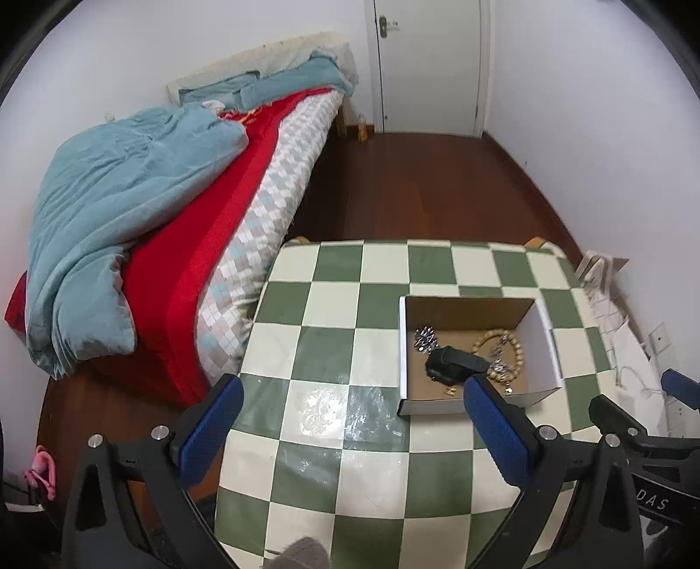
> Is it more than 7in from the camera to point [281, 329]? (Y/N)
Y
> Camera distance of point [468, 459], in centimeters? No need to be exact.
25cm
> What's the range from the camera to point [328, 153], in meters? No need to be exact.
1.74m
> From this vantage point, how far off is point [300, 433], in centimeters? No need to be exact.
28cm
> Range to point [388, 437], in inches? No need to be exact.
11in
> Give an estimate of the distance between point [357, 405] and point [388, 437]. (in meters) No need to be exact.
0.05m
